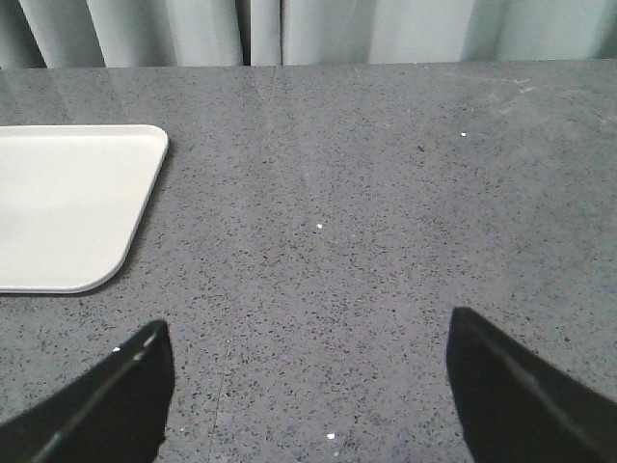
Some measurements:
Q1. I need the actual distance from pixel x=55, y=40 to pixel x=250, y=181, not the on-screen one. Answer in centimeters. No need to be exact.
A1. 39 centimeters

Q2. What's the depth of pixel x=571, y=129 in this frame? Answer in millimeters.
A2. 503 millimeters

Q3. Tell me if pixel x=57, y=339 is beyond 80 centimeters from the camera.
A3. no

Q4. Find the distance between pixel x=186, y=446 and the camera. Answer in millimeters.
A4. 286 millimeters

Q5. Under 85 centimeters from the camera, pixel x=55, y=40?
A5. yes

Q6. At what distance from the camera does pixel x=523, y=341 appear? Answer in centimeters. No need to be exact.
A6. 32 centimeters

